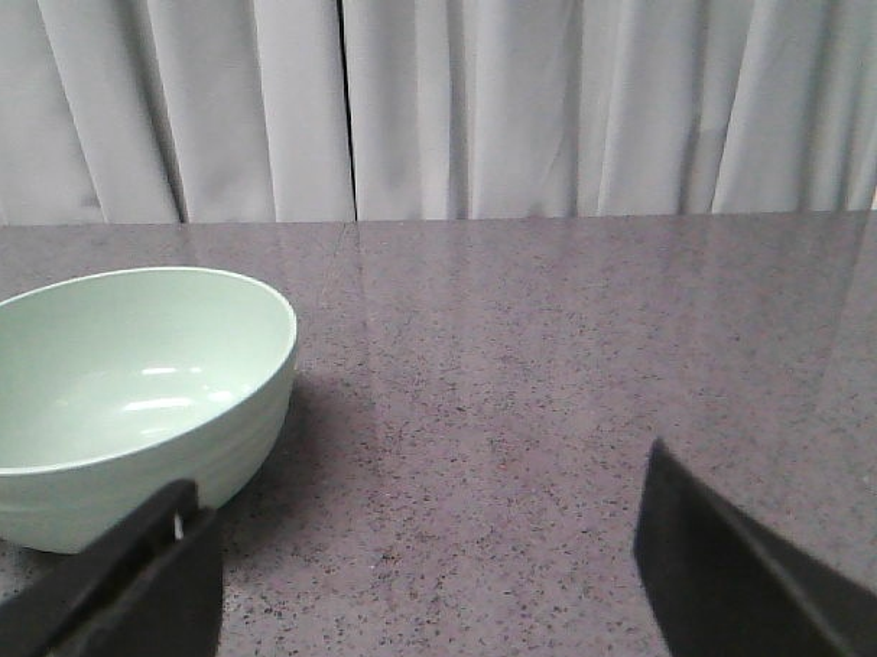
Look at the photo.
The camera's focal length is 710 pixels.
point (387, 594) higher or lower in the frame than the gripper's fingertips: lower
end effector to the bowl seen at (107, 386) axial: 12.5 inches
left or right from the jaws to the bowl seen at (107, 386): left
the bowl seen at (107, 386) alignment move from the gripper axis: left by 7.9 inches; down by 4.9 inches
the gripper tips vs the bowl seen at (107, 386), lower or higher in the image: lower
